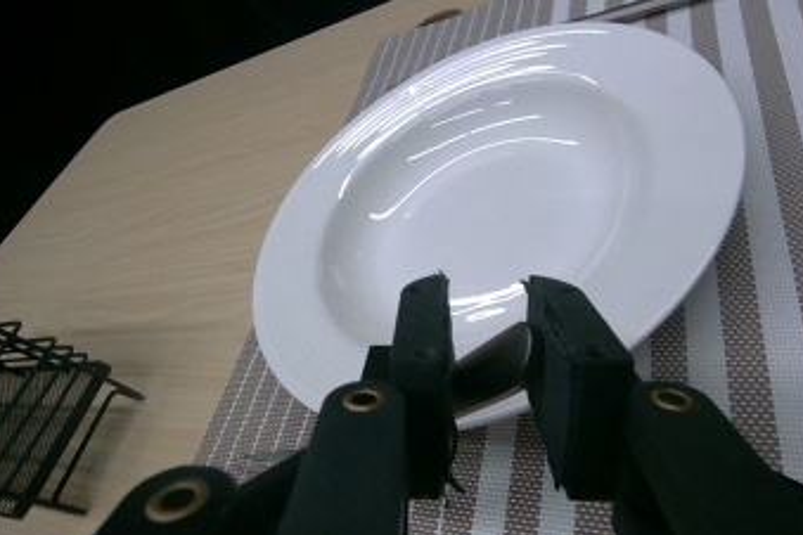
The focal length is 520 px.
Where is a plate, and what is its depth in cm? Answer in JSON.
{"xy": [545, 159], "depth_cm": 24.7}
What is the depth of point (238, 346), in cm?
28.4
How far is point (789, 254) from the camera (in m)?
0.177
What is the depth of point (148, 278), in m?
0.379
